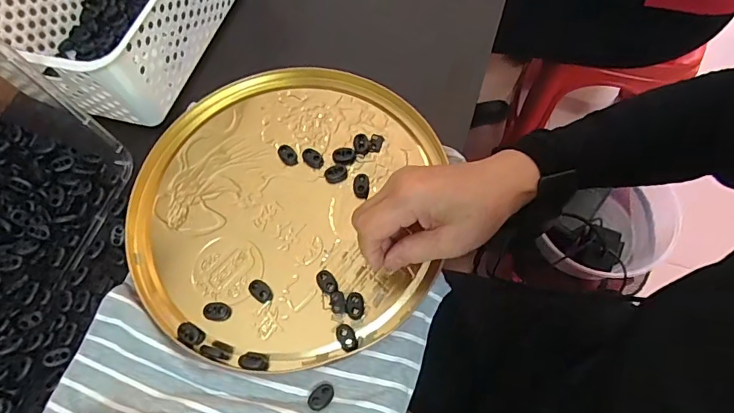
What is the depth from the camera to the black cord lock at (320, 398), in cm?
36.8
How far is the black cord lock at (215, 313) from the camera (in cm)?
40.4
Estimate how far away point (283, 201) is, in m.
0.433
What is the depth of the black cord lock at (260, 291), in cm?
40.7
